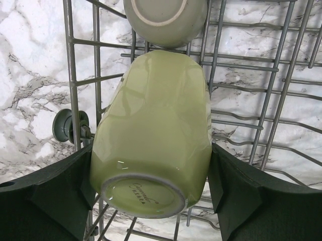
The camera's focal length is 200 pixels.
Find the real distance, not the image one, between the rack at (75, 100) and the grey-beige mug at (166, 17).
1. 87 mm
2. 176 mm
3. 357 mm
1. 87 mm
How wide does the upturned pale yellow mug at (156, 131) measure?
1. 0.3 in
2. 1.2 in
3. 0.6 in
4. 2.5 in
4. 2.5 in
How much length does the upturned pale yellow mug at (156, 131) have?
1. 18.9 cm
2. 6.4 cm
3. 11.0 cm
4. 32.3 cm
3. 11.0 cm
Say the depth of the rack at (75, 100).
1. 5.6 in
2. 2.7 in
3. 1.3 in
1. 5.6 in
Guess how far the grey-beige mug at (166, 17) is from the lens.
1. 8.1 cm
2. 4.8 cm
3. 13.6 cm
3. 13.6 cm
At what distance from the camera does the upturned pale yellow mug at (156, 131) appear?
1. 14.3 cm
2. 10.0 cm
2. 10.0 cm
